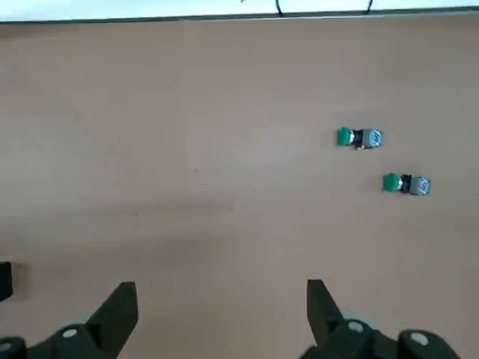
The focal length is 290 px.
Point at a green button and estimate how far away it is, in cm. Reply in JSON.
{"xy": [393, 182], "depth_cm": 60.0}
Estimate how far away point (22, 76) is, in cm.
56.8
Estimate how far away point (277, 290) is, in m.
0.597
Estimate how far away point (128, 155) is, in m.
0.579
